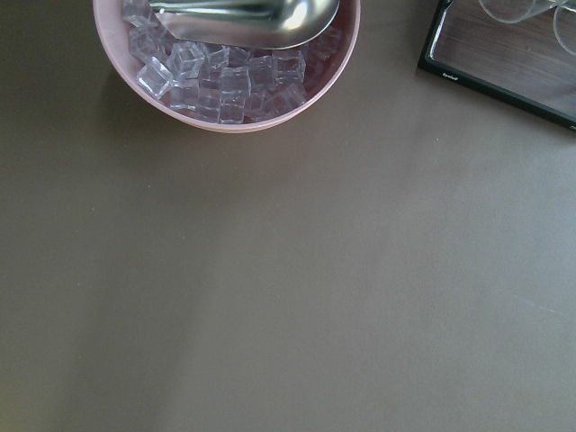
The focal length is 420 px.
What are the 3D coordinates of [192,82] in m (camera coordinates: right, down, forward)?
(-0.079, -0.108, 0.339)

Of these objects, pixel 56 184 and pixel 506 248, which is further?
pixel 506 248

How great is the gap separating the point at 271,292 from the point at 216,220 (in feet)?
0.276

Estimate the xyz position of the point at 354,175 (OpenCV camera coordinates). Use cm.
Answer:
(6.3, -3.8, 40.4)

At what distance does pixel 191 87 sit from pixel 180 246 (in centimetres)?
14.1

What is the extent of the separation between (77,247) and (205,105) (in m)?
0.173

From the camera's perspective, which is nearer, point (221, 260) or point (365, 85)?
point (221, 260)

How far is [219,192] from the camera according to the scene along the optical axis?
39.0 cm

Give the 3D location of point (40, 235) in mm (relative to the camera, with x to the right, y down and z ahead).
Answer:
(-221, 18, 371)

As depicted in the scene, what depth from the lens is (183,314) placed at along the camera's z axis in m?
0.377

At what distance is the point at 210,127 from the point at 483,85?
283 mm

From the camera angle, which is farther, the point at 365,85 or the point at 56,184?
the point at 365,85

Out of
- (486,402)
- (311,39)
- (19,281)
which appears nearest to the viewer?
(311,39)

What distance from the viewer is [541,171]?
0.423m

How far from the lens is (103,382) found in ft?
1.197

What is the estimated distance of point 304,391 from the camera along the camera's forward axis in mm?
381

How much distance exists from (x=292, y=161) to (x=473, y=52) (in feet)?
0.717

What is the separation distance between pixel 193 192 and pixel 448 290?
10.27 inches

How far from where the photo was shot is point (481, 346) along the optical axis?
1.314 ft

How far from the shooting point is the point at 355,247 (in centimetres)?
39.7

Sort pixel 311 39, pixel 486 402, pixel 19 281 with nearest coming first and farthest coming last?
pixel 311 39
pixel 19 281
pixel 486 402

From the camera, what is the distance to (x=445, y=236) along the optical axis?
0.407 meters

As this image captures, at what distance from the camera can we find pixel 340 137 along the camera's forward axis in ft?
1.331
